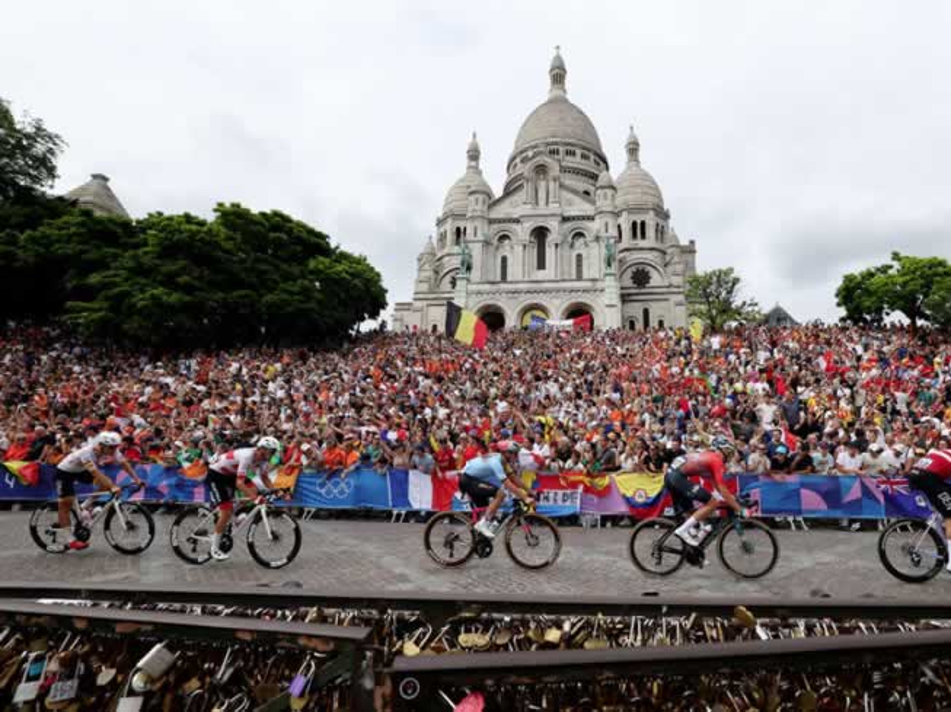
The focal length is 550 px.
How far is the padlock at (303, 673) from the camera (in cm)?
206.8
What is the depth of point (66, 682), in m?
2.510
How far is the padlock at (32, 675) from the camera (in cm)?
250.8
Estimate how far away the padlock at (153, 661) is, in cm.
232.0
